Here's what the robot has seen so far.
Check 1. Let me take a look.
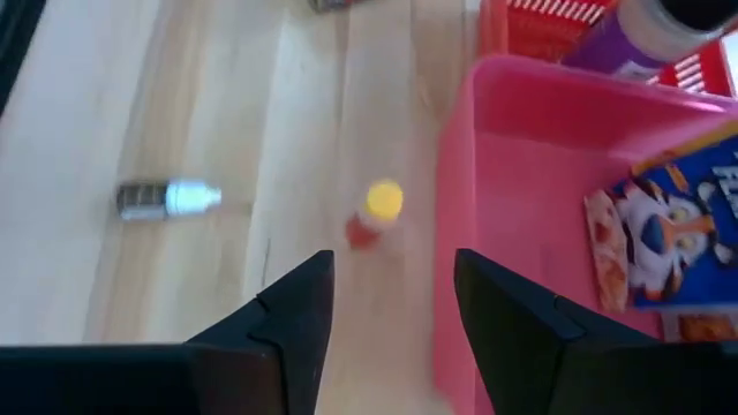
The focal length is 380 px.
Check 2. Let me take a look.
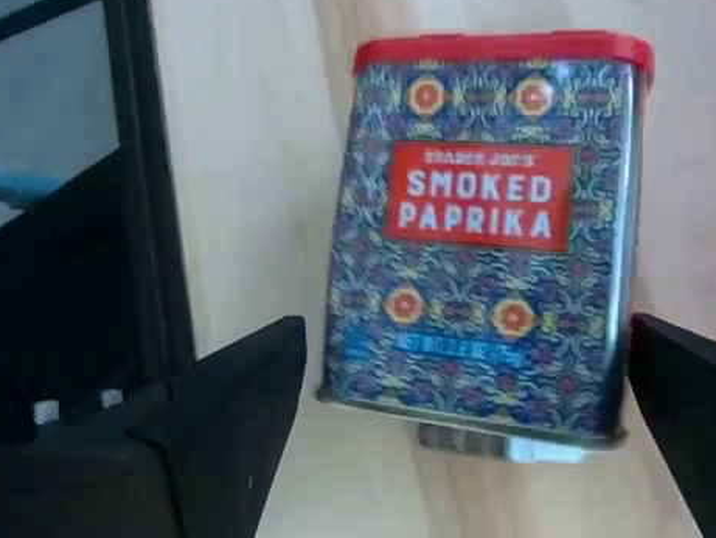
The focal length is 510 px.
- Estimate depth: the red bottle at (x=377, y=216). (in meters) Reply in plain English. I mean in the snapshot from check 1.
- Roughly 0.163 meters.
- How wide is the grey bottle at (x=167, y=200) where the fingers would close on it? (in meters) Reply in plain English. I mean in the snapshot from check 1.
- It's about 0.020 meters across.
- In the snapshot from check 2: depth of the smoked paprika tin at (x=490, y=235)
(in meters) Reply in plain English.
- I'd say 0.100 meters.
